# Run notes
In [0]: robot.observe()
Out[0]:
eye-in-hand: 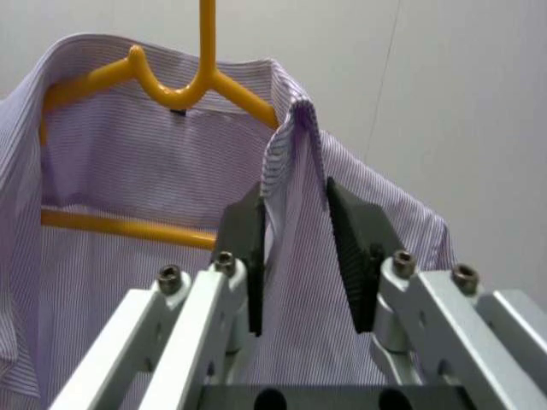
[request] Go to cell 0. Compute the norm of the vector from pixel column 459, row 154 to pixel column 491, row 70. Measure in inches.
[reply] 5.9 inches or so.
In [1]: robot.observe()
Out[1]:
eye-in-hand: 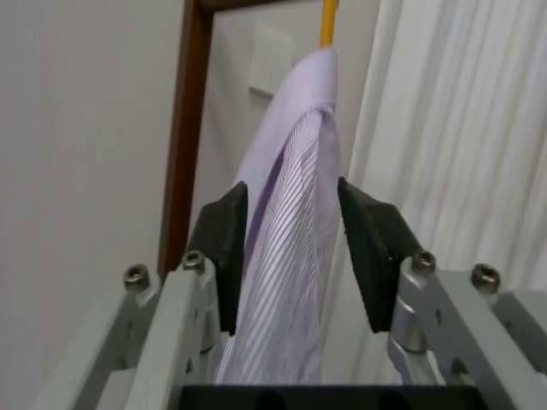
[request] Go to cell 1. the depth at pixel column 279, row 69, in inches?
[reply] Approximately 23.9 inches.
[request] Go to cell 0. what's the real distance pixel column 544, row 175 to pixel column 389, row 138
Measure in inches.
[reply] ~11.0 inches
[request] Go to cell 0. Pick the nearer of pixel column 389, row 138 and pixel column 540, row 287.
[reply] Pretty sure it's pixel column 540, row 287.
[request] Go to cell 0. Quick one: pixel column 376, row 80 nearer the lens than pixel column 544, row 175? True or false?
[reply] false
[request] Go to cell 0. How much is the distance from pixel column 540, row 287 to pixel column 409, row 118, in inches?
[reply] About 13.1 inches.
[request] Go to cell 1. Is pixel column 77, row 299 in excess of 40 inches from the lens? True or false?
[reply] false
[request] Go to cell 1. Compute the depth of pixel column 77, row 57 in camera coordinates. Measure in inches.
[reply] It's 17.2 inches away.
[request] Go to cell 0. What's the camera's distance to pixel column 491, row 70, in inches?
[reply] Around 22.6 inches.
